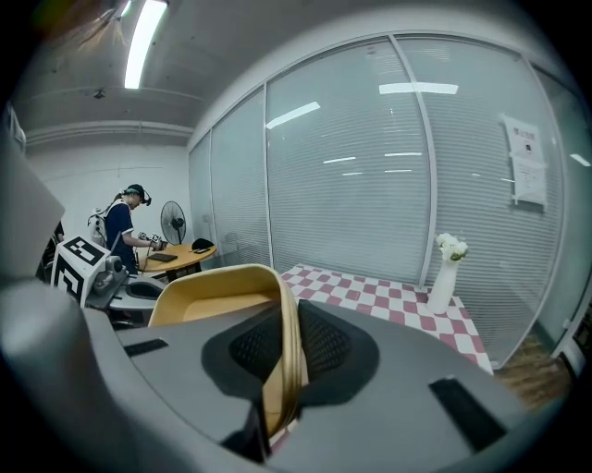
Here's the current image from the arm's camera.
Is pixel (197, 263) less than 58 cm out from the lens? Write 1 for yes and 0 for no.
0
From this vantage point, how far off is pixel (201, 149)?
It's about 173.2 cm away.
Checking: how far is pixel (222, 123) from my camera right now?
Roughly 132.3 cm from the viewpoint.
Is pixel (424, 236) located more distant from the camera compared to pixel (262, 121)? Write 1 for yes and 0 for no.
0
Looking at this photo, what's the depth of pixel (274, 243)?
115.1 cm, roughly.
How far is pixel (276, 119) from me, looking through this camera?
The camera is 91.8 cm from pixel (276, 119).
How far is it from pixel (262, 121) over to pixel (222, 123)?
Best guess: 79.7 cm.
How far does pixel (424, 236) sit from pixel (201, 149)?
Estimated: 278.3 cm.
